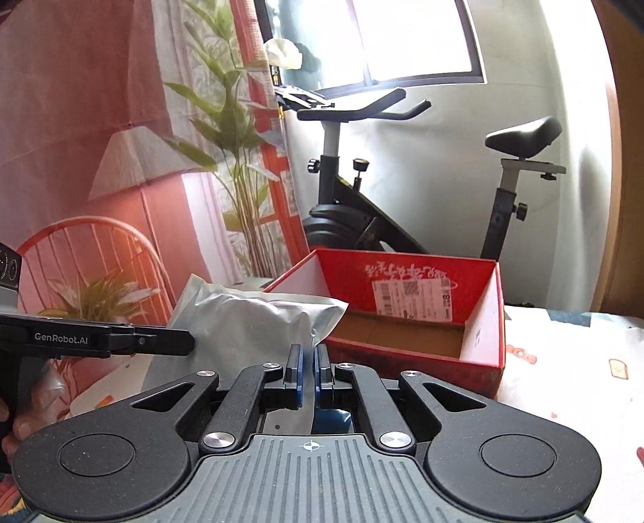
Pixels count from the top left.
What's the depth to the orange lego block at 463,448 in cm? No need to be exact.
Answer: This image doesn't seem to have an orange lego block in it.
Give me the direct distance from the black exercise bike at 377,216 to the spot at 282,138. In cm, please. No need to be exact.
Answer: It comes to 39 cm.
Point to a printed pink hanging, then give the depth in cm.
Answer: 101,141, 42 cm
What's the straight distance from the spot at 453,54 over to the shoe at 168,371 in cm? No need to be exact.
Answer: No shoe in view, so I can't say.
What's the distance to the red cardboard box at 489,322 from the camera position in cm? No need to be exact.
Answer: 30 cm from the camera.
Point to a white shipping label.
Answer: 413,300
